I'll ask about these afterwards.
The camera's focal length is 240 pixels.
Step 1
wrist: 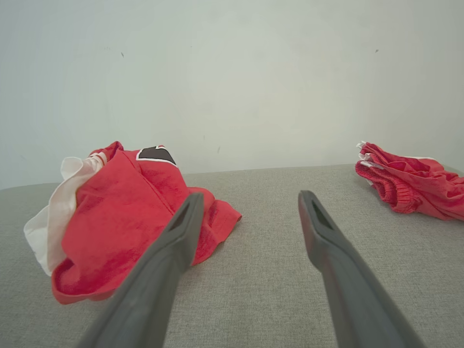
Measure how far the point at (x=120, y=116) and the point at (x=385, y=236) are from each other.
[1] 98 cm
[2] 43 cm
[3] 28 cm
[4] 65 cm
4
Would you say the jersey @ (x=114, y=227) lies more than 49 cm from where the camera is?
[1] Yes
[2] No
2
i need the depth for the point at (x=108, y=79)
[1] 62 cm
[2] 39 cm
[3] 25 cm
1
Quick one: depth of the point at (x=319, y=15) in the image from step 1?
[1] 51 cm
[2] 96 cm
1
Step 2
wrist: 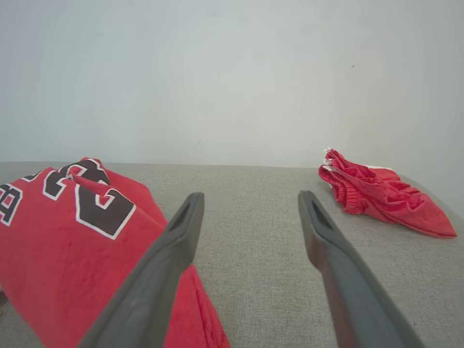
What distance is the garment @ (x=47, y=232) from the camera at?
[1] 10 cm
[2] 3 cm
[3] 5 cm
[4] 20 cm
4
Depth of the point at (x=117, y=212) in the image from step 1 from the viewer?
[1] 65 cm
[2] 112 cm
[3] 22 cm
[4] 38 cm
3
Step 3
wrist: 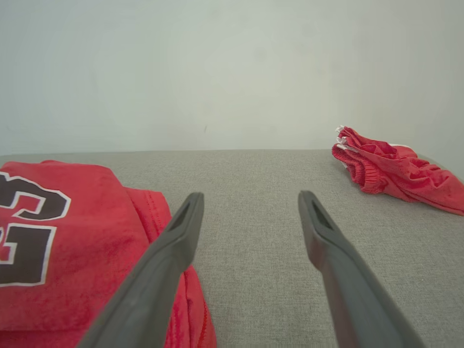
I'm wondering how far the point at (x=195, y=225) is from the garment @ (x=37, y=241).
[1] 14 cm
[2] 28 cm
1
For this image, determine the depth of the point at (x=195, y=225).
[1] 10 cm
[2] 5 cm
1
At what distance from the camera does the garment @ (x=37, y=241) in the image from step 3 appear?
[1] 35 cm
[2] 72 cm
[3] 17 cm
3
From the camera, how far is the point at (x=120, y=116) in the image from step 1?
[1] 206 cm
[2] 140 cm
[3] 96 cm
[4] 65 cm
4
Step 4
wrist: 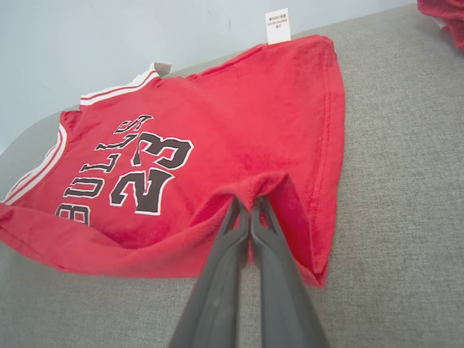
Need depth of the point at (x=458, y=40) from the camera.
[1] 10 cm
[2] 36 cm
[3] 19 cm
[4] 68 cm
3
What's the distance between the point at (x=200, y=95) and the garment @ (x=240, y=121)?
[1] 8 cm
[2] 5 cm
1
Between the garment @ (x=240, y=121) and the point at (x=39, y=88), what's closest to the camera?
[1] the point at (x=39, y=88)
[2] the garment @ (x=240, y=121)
2
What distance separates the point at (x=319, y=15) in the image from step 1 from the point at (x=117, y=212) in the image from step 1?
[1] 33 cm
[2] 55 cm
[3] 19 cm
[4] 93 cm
2
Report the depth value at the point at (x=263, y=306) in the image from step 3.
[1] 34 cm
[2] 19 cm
2
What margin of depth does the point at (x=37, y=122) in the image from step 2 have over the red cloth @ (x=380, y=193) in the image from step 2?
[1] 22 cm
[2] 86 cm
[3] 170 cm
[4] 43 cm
4
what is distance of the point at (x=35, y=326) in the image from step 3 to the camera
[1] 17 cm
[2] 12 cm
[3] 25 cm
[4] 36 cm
1
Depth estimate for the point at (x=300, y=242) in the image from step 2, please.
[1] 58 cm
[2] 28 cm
2
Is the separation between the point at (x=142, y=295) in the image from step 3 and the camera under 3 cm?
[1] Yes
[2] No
2
